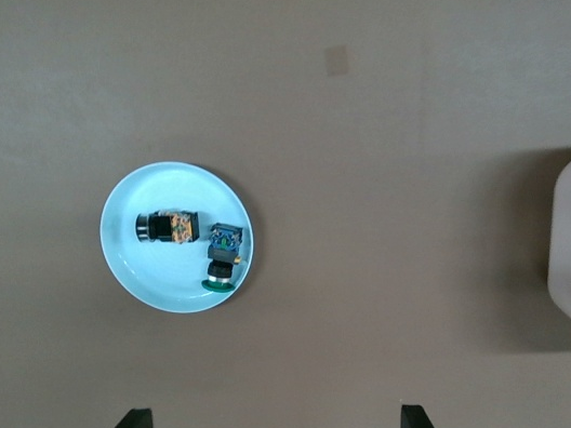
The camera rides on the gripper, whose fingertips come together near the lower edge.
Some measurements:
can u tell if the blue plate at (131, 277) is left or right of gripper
left

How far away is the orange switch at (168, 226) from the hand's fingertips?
36.1 centimeters

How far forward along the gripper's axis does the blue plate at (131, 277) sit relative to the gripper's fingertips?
36.1 centimeters

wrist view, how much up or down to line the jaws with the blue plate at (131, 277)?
up by 0.5 centimeters

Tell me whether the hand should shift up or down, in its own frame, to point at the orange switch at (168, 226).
up

